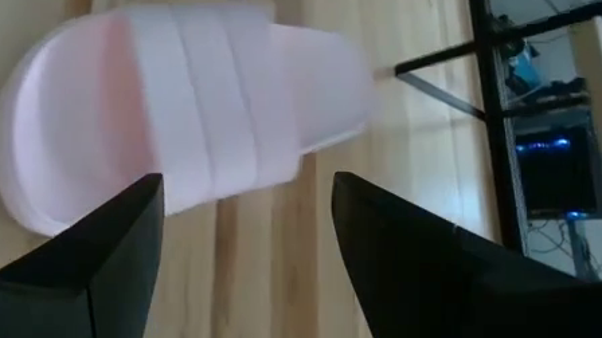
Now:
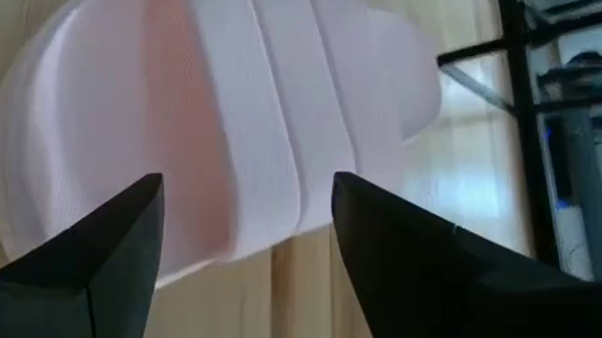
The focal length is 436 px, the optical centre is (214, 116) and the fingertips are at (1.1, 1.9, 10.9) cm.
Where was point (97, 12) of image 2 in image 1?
[67, 45]
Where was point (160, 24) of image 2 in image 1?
[113, 51]
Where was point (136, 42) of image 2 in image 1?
[96, 63]
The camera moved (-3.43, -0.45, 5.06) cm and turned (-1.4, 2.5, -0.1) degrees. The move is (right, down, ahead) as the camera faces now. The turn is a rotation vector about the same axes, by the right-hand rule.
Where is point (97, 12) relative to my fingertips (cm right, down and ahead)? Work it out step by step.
Match in image 1: (67, 45)
Lens distortion: small
Corrected for the turn = (67, 45) rotated by (1.4, -2.5, 0.1) degrees = (45, 33)
Disparity in x = 45 - 97 = -52 px
Pixels from centre = 45 - 214 = -169 px
Depth = (focal length · move right - pixels from centre · move ahead) / disparity = (436 · (-3.43) - (-169) · 5.06) / (-52) = (-1495.48 - (-855.14)) / (-52) = -640.34 / (-52) = 12.3 cm
Right of the camera = (x - centre x) · depth / focal length = (97 - 214) · 12.3 / 436 = -3.3 cm
Down from the camera = (y - centre y) · depth / focal length = (12 - 116) · 12.3 / 436 = -2.9 cm
From the fingertips = (right, down, depth) - fingertips = (-3.3, -2.9, 12.3) - (1.1, 1.9, 10.9) = (-4.4, -4.8, 1.4) cm
Between the fingers? no
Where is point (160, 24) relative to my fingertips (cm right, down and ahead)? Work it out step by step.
Match in image 1: (113, 51)
Lens distortion: small
Corrected for the turn = (113, 51) rotated by (1.4, -2.5, 0.1) degrees = (92, 39)
Disparity in x = 92 - 160 = -68 px
Pixels from centre = 92 - 214 = -122 px
Depth = (focal length · move right - pixels from centre · move ahead) / disparity = (436 · (-3.43) - (-122) · 5.06) / (-68) = (-1495.48 - (-617.32)) / (-68) = -878.16 / (-68) = 12.9 cm
Right of the camera = (x - centre x) · depth / focal length = (160 - 214) · 12.9 / 436 = -1.6 cm
Down from the camera = (y - centre y) · depth / focal length = (24 - 116) · 12.9 / 436 = -2.7 cm
From the fingertips = (right, down, depth) - fingertips = (-1.6, -2.7, 12.9) - (1.1, 1.9, 10.9) = (-2.7, -4.6, 2.0) cm
Between the fingers? no
